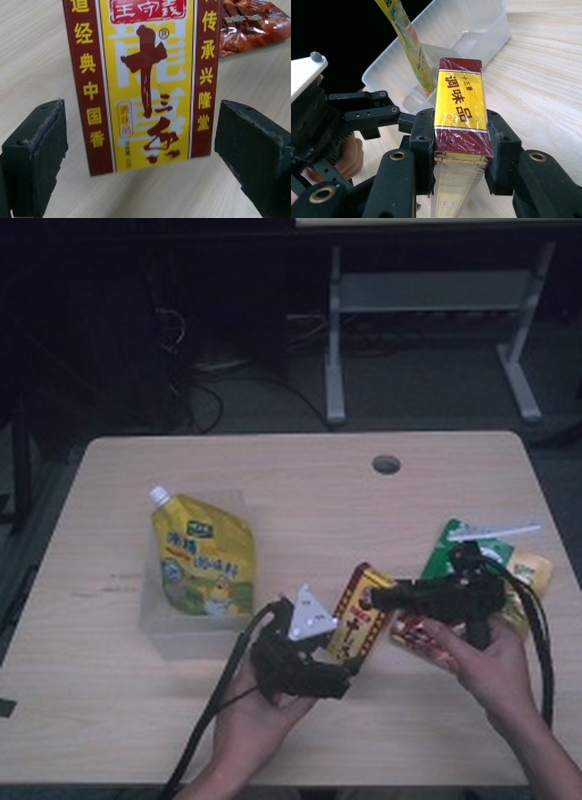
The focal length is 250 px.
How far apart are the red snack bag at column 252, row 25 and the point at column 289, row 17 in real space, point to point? ~3.6 centimetres.
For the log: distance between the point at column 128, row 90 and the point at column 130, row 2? ~3.6 centimetres.
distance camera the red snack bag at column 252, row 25 ~24.2 centimetres.
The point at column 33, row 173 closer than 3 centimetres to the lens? No.
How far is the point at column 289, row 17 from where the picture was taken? ~24.6 centimetres.
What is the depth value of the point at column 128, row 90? ~10.9 centimetres.
